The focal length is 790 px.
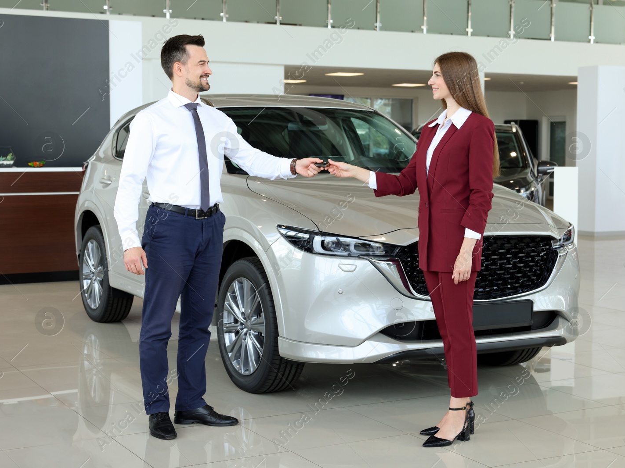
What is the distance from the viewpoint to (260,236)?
148 inches

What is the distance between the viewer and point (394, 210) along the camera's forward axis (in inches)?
150

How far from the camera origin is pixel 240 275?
399 cm

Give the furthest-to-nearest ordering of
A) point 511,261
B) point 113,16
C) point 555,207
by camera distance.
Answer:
point 113,16, point 555,207, point 511,261

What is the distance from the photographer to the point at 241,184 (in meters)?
4.13

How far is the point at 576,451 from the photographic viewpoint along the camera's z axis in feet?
10.7

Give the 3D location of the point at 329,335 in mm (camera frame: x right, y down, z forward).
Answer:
(75, 455, 3539)

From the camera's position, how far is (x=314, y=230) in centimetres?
357

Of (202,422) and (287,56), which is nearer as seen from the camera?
(202,422)

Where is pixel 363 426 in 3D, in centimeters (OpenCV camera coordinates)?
(23, 88, 361)

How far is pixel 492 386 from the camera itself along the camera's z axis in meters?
4.28

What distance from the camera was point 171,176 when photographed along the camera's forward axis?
3.37 m

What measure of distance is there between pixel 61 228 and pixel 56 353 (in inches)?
125

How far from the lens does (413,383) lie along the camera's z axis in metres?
4.32

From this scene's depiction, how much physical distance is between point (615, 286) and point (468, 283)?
4977 millimetres

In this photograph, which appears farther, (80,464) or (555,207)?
(555,207)

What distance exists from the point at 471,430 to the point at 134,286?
2.45 m

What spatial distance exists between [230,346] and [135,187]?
1190mm

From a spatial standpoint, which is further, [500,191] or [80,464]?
[500,191]

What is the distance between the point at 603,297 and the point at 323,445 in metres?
4.54

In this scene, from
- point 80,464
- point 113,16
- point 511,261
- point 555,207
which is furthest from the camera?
point 113,16

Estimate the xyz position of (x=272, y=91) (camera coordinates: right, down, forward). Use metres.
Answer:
(-0.76, -2.68, 14.78)

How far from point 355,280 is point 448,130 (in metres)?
0.78
